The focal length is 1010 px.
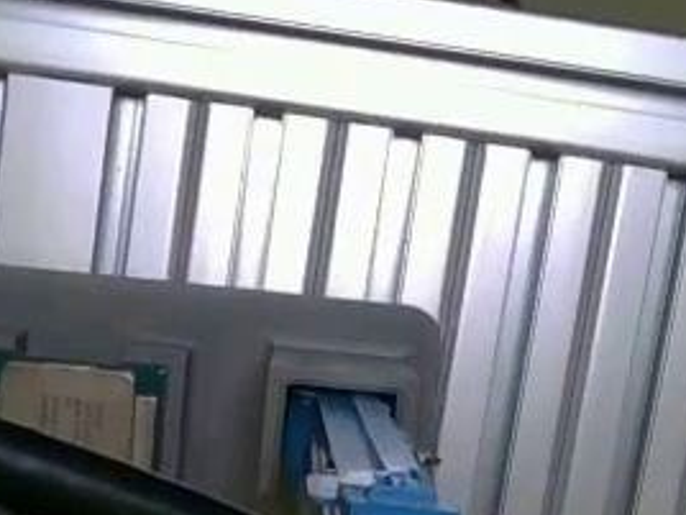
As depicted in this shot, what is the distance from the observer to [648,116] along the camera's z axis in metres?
0.30

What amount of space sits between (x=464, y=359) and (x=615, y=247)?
5.5 centimetres

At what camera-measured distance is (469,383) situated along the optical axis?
295 millimetres

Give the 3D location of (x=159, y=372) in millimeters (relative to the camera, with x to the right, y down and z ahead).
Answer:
(-50, 32, 273)

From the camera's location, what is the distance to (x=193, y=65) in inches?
11.48

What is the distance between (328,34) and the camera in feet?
0.96

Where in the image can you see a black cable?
(11, 472)

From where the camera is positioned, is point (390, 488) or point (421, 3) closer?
point (390, 488)

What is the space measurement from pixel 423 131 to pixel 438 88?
13 millimetres

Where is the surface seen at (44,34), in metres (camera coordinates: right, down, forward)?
(-0.084, -0.062, 0.289)

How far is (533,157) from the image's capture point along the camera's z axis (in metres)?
0.30

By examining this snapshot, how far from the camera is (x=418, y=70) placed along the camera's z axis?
29.6 centimetres

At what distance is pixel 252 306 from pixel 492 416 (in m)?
0.08

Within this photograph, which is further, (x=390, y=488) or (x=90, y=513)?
(x=390, y=488)

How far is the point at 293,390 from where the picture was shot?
0.26m

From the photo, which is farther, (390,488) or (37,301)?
(37,301)

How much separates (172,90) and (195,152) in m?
0.02

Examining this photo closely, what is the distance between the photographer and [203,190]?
0.957ft
